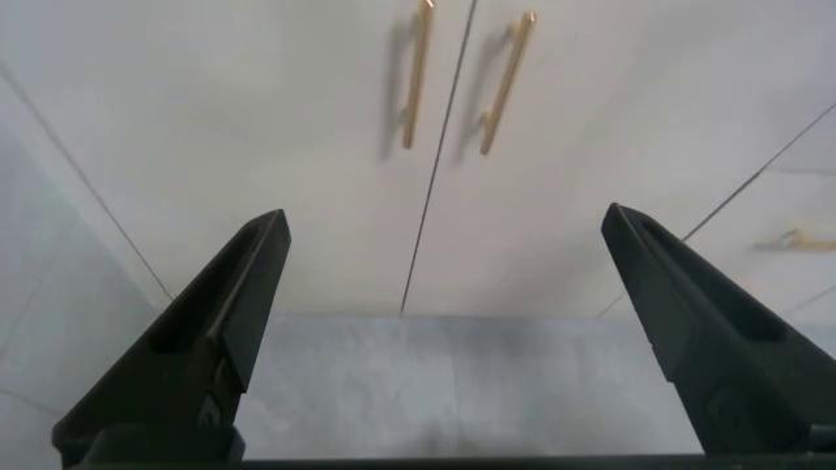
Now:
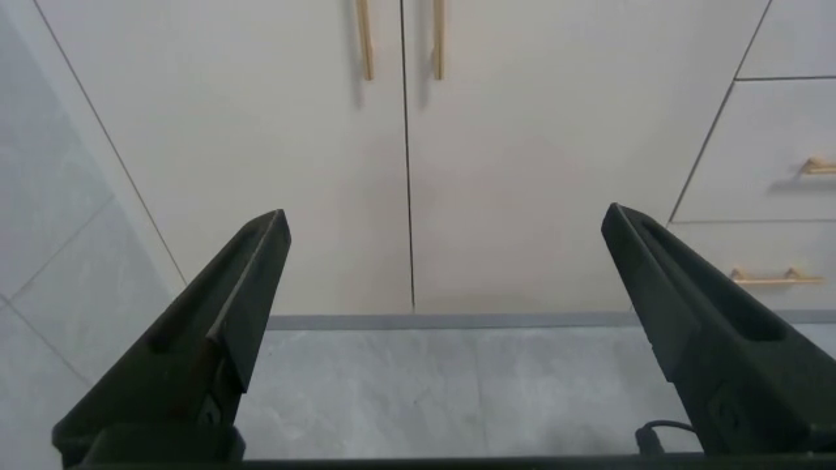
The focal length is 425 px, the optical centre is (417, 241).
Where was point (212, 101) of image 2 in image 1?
[212, 138]
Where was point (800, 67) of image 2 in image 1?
[823, 164]
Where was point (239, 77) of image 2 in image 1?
[250, 119]
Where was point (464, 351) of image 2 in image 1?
[442, 343]
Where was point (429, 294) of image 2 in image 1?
[419, 301]
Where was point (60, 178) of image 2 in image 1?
[19, 217]
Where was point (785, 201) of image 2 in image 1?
[758, 254]
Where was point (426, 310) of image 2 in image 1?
[413, 312]
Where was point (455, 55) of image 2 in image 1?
[506, 125]
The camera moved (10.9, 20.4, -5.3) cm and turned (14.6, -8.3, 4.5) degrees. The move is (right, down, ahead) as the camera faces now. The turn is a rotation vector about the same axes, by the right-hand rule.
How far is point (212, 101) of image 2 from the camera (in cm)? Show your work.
Same point in image 1: (212, 138)
Lens distortion: small
With the camera's turn undone = (212, 138) rotated by (-14.6, 8.3, -4.5) degrees = (285, 264)
Disparity in y = 264 - 101 = 163 px
Pixels from centre = 264 - 241 = 23 px
Depth = (focal length * move down - pixels from centre * move ahead) / disparity = (425 * 20.4 - 23 * (-5.3)) / 163 = (8670 - (-121.9)) / 163 = 8791.9 / 163 = 53.9 cm
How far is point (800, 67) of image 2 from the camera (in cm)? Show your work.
Same point in image 1: (823, 164)
Lens distortion: too large to triangulate
Estimated depth ≈ 51.9 cm
